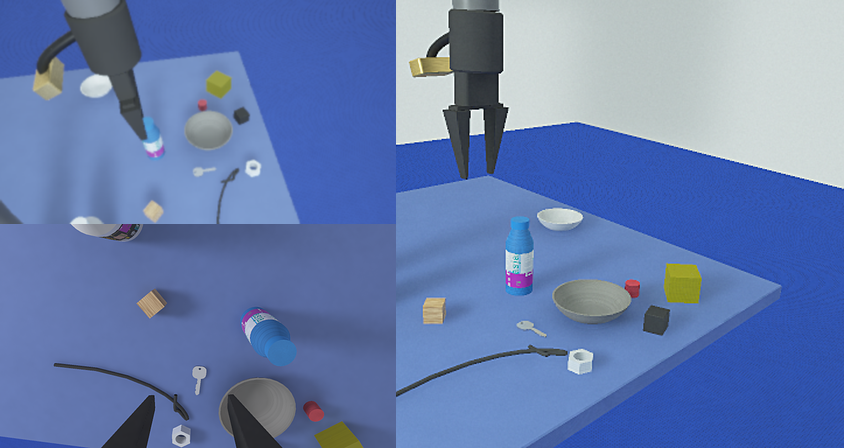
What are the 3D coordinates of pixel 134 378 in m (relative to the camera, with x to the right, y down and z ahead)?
(-0.108, 0.072, 0.393)

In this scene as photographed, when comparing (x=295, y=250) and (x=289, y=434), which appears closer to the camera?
(x=295, y=250)

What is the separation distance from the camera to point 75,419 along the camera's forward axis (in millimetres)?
426

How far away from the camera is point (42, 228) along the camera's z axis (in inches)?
12.67

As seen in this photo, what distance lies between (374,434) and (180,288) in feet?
1.457

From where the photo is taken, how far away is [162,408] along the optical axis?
16.37 inches

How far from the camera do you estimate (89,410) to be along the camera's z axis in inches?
16.49

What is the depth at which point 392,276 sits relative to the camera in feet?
1.107

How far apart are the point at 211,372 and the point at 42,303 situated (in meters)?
0.290

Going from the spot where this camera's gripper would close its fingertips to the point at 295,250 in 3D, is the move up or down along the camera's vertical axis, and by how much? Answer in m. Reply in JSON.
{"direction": "up", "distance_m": 0.166}

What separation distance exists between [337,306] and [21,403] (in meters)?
0.563

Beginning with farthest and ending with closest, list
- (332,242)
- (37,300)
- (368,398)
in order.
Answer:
(368,398) → (37,300) → (332,242)

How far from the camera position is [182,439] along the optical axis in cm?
43.1

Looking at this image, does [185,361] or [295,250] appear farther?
[185,361]

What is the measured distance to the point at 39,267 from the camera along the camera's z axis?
33.9 cm

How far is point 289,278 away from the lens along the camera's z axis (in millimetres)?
340

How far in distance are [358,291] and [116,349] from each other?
0.389 meters

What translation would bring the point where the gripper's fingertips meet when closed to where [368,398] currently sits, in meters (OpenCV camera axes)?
(0.304, 0.066, 0.251)

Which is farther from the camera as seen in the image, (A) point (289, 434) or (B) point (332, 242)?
(A) point (289, 434)

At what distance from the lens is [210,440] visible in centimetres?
43.8

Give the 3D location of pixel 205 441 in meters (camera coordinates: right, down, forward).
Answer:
(0.014, 0.202, 0.439)

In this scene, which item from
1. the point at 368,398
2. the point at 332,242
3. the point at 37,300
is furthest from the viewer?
the point at 368,398

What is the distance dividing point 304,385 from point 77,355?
1.274 ft

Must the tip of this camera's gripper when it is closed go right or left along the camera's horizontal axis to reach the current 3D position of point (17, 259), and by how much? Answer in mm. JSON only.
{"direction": "left", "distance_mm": 259}

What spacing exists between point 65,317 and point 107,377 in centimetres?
11.9

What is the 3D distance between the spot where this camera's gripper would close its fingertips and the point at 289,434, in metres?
0.359

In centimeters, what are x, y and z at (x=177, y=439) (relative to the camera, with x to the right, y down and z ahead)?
(-3.7, 19.2, 42.8)
